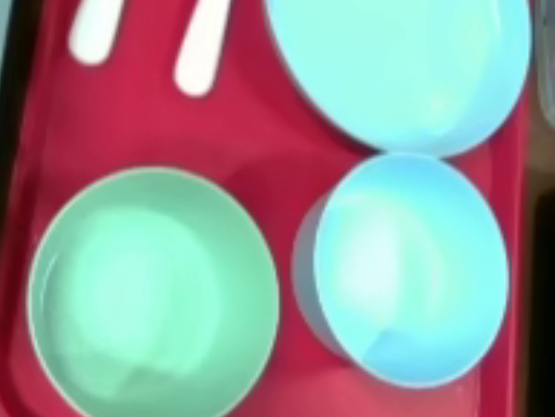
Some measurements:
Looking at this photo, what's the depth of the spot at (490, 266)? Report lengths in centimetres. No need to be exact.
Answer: 52 centimetres
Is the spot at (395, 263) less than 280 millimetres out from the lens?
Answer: Nope
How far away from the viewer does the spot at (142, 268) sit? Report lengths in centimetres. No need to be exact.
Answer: 46 centimetres
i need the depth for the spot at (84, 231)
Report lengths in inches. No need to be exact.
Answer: 17 inches
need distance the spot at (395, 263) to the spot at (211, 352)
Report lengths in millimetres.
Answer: 124 millimetres
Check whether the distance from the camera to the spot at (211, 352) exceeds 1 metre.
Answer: Nope
